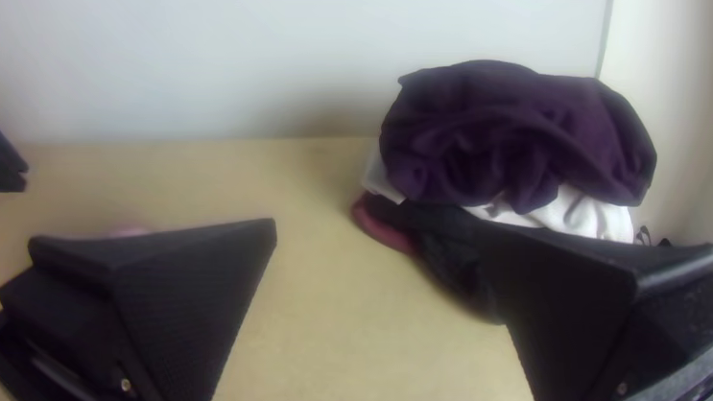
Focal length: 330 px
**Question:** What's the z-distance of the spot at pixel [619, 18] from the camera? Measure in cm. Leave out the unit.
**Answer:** 47.6

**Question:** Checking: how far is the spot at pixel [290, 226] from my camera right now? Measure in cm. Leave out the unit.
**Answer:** 37.1

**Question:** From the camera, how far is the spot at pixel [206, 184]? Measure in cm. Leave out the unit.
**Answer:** 43.2

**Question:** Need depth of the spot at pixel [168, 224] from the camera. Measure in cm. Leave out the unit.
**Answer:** 36.3

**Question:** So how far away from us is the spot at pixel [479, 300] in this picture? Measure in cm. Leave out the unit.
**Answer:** 27.2

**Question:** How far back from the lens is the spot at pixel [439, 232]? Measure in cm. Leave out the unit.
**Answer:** 31.0

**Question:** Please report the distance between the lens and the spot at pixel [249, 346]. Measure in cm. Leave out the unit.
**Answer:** 25.3

